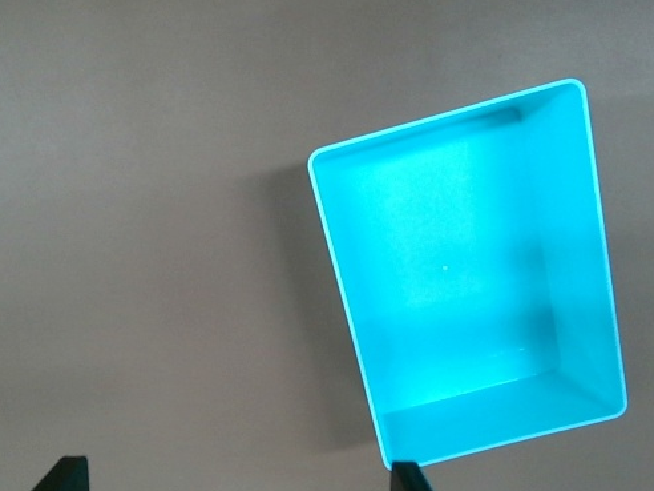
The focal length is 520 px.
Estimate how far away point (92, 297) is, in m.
0.569
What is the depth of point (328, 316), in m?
0.574
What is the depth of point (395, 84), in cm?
52.1
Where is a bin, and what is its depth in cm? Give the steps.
Position in the image: (594, 284)
Endpoints: (344, 310), (606, 245)
Size in pixels = sqrt((606 - 344)^2 + (310 - 245)^2) = 270 px
Physical size: about 25.6 cm
Depth = focal length * physical size / size in pixels = 520 * 25.6 / 270 = 49.3 cm
